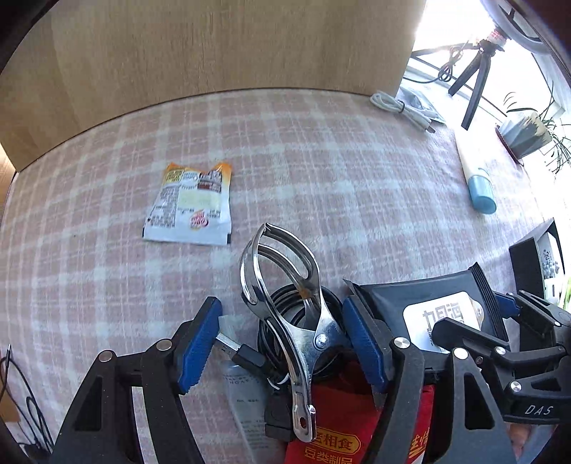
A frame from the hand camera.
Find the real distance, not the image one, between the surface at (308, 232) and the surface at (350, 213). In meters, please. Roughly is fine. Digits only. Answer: 0.03
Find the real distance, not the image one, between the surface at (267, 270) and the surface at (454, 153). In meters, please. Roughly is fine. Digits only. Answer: 0.26
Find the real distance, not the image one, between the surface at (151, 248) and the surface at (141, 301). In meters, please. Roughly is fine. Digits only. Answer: 0.03
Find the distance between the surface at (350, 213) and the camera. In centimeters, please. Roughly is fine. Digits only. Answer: 14
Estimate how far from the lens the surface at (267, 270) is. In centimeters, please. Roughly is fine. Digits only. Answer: 13
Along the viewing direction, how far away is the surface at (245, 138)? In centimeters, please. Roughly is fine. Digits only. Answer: 15
